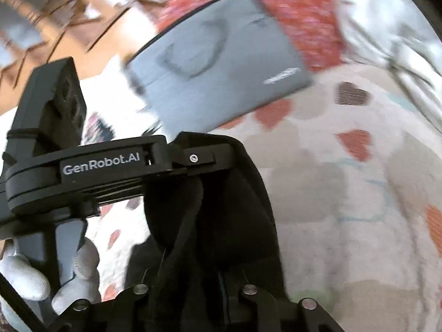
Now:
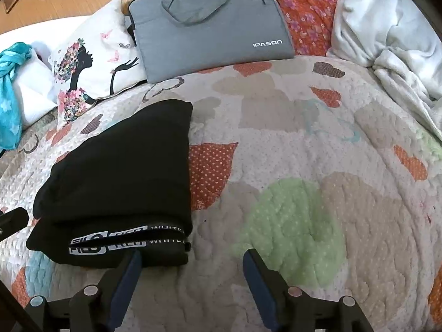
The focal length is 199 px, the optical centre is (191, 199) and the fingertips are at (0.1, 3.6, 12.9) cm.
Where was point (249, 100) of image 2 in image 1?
[277, 176]
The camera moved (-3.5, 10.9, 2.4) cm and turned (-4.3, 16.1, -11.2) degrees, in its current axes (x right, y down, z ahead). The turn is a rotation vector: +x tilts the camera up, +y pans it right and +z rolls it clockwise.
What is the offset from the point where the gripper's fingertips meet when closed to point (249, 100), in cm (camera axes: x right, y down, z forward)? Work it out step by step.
In image 1: (277, 176)
Lens distortion: too large to triangulate
Depth ~ 26.0 cm
Right of the camera ~ 8.6 cm
Down from the camera ~ -14.6 cm
From the fingertips = (right, down, depth) - fingertips = (8.6, -14.6, 26.0) - (0.1, 3.6, 12.9) = (8.5, -18.2, 13.1) cm
Would closing now pinch that exact spot? no
